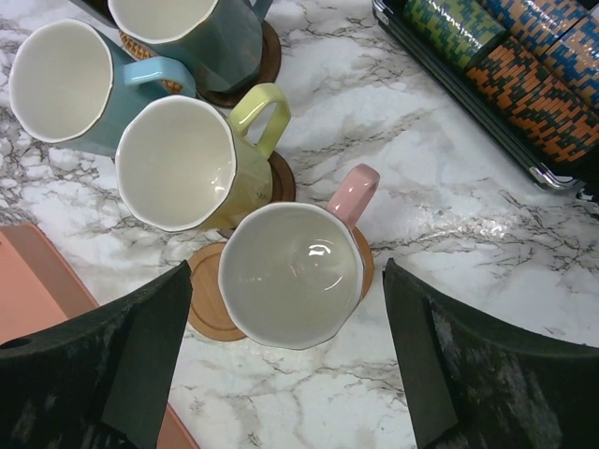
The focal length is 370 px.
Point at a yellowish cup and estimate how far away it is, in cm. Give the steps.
Position in the image: (190, 170)
Endpoints: (117, 172), (272, 152)
Size in the image = √((272 - 117)² + (172 - 152)²) = 156 px
Physical size ≈ 11.3 cm
Distance from the camera = focal length · physical size / size in the image = 370 · 11.3 / 156 = 26.8 cm
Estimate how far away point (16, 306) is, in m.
0.373
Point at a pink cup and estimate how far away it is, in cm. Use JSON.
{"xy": [292, 267], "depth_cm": 31.8}
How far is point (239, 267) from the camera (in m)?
0.224
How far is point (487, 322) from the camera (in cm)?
8.9
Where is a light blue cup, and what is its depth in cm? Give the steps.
Position in the image: (78, 89)
Endpoints: (75, 149), (117, 46)
Size in the image = √((117 - 75)² + (149 - 46)²) = 111 px
Physical size ≈ 7.6 cm
Distance from the camera = focal length · physical size / size in the image = 370 · 7.6 / 111 = 25.3 cm
